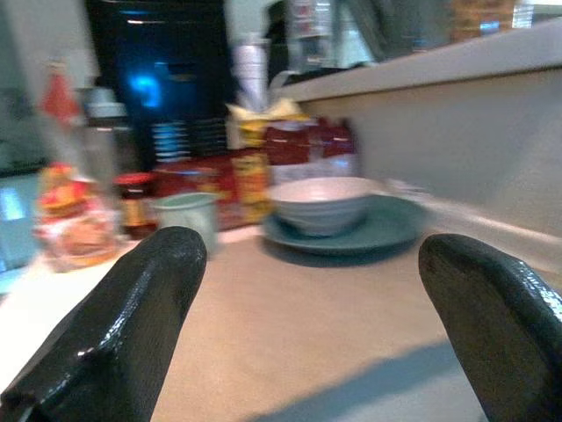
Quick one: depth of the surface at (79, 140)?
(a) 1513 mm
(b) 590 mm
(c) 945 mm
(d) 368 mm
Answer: b
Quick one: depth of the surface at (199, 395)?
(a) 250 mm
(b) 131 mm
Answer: a
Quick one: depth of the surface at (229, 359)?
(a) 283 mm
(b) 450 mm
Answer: a
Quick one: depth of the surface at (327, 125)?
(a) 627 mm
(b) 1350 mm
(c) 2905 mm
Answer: a
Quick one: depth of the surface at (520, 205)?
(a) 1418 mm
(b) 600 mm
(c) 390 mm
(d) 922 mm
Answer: c
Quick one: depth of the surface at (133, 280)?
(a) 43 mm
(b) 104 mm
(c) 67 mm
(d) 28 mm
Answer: c
